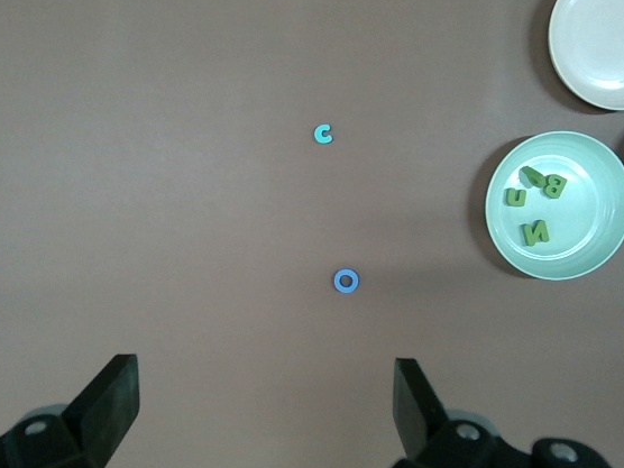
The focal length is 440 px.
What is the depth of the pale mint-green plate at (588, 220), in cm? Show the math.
True span ≈ 19.9 cm
Edges: (559, 131), (559, 278)
Span in pixels = 278 − 131 = 147 px
Depth = focal length × true span / span in pixels = 440 × 19.9 / 147 = 59.6 cm
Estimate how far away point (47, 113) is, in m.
0.584
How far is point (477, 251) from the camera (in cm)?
60.3
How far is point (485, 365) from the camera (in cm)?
61.1
